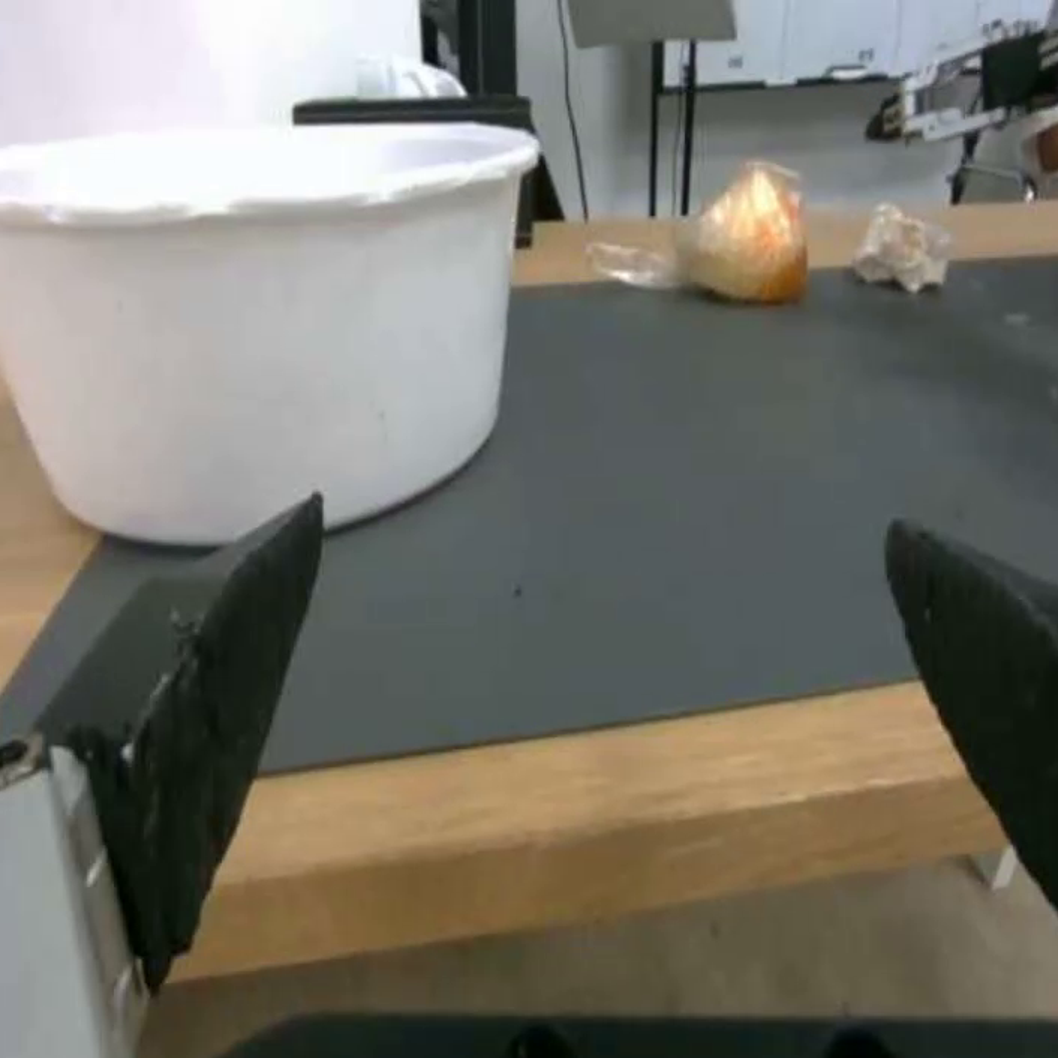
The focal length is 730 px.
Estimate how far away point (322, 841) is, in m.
0.164
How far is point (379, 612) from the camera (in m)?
0.225
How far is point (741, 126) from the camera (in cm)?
290.6
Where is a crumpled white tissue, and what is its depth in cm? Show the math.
Position in the image: (901, 246)
Edges: (863, 236), (945, 272)
Size in the image = √((945 - 863)² + (272 - 236)²) = 90 px
Real size ≈ 6.0 cm
Distance from the camera = focal length × real size / size in the image = 730 × 6.0 / 90 = 48.7 cm
